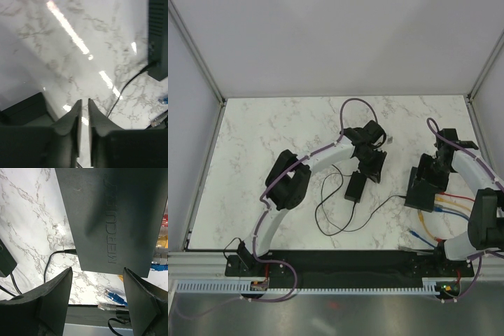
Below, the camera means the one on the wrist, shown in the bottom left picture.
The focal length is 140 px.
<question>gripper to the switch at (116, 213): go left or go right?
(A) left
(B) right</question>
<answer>(B) right</answer>
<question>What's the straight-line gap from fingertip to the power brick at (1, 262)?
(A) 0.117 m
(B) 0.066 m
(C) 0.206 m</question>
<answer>(C) 0.206 m</answer>
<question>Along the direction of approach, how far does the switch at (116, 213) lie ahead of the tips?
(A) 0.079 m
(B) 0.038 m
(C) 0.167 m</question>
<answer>(B) 0.038 m</answer>
